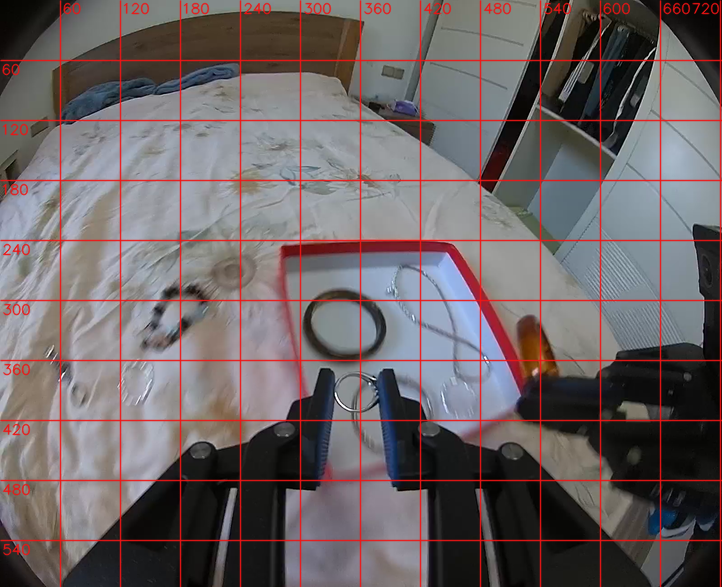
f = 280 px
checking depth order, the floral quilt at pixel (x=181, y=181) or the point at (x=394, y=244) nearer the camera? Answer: The floral quilt at pixel (x=181, y=181) and the point at (x=394, y=244) differ in depth, and the closer of them is the point at (x=394, y=244).
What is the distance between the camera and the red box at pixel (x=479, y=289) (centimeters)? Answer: Relative to the camera, the red box at pixel (x=479, y=289) sits at a depth of 28.8 cm.
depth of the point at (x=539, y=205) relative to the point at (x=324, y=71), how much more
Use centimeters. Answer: In this image, the point at (x=539, y=205) is behind the point at (x=324, y=71) by roughly 29.8 cm.
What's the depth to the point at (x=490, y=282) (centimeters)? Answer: Relative to the camera, the point at (x=490, y=282) sits at a depth of 33.8 cm.
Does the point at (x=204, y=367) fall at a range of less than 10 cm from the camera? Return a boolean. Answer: false
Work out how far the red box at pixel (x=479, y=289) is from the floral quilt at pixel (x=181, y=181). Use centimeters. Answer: The straight-line distance between the red box at pixel (x=479, y=289) and the floral quilt at pixel (x=181, y=181) is 48.1 cm.
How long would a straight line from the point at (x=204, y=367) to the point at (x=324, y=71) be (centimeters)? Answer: distance from the point at (x=204, y=367) to the point at (x=324, y=71) is roughly 173.6 cm
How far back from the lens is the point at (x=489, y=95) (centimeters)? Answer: The z-distance from the camera to the point at (x=489, y=95) is 103.8 cm.
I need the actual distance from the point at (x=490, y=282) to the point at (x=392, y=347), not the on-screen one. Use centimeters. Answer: The distance separating the point at (x=490, y=282) and the point at (x=392, y=347) is roughly 17.8 cm.
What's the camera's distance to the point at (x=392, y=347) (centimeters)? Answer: The distance from the camera to the point at (x=392, y=347) comes out to 26.0 cm.
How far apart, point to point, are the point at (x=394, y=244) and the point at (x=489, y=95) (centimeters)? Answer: distance from the point at (x=394, y=244) to the point at (x=489, y=95) is roughly 144.0 cm
